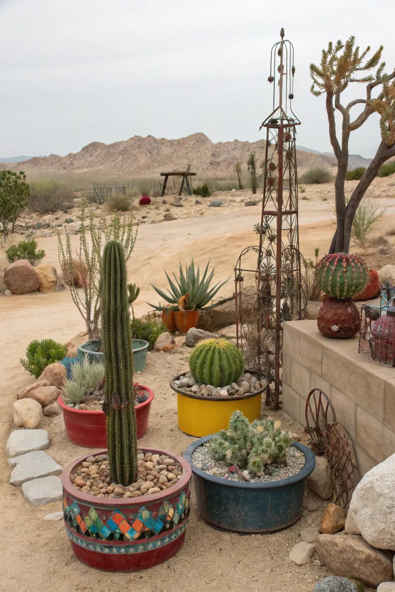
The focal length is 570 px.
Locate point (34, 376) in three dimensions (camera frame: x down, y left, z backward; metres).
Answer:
(0.95, 1.93, -6.80)

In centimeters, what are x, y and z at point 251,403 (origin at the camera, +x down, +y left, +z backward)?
(90, -45, -482)

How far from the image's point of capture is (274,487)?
3.49m

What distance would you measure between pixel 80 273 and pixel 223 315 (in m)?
5.19

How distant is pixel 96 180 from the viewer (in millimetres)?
57125

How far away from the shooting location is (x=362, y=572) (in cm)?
295

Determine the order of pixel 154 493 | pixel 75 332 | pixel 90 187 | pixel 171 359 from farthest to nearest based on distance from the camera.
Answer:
1. pixel 90 187
2. pixel 75 332
3. pixel 171 359
4. pixel 154 493

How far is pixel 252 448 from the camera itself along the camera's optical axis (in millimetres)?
3723

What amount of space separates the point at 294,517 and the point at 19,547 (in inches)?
69.0

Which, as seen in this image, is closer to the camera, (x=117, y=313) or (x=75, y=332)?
(x=117, y=313)

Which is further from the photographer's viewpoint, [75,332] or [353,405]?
[75,332]

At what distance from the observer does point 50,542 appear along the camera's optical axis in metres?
3.68

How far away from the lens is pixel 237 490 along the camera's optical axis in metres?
3.52

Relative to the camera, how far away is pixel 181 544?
3490mm

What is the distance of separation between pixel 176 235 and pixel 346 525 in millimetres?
15319

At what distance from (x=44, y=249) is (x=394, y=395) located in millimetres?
15985

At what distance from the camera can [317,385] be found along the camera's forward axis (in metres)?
4.40

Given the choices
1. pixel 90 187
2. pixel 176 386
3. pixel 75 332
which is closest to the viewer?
pixel 176 386

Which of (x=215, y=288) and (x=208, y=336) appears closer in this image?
(x=208, y=336)

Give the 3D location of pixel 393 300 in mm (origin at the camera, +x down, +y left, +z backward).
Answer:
(30, -1430, -4188)

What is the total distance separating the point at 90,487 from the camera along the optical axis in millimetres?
3461

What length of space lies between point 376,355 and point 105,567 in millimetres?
2093

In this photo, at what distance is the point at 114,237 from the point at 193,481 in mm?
3641
